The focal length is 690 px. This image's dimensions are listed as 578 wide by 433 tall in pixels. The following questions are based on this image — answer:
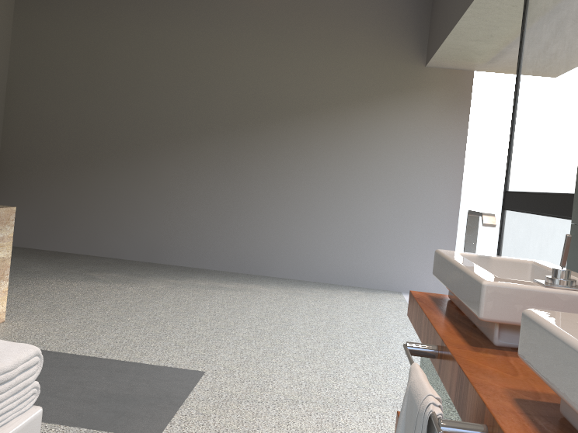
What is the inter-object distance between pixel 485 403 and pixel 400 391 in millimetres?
2582

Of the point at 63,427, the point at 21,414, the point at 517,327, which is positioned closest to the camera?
the point at 21,414

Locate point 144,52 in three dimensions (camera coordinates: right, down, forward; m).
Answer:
(-1.53, -1.75, 7.21)

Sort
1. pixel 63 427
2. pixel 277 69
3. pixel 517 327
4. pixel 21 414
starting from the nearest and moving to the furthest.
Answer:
pixel 21 414, pixel 517 327, pixel 63 427, pixel 277 69

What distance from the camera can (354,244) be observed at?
7143mm

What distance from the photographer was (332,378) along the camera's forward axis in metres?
3.71

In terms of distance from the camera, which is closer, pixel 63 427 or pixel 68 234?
pixel 63 427

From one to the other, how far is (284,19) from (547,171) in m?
3.58

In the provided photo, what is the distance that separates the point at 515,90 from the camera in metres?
3.40

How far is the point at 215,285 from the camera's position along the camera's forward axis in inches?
248

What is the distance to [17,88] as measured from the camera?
7.33 meters

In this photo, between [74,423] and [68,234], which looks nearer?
[74,423]

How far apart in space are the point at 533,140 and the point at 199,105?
361 centimetres

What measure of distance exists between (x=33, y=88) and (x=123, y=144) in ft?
3.89

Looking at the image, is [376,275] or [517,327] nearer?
[517,327]

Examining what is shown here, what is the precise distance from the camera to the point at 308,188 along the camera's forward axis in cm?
715

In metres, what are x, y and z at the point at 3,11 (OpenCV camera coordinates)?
(-3.01, -2.16, 7.08)

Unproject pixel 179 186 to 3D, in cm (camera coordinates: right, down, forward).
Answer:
(-116, -32, 725)

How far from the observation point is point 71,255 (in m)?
7.18

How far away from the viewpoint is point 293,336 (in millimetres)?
4592

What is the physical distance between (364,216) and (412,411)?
588cm

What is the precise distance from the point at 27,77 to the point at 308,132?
3.10m

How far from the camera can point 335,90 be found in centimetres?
708
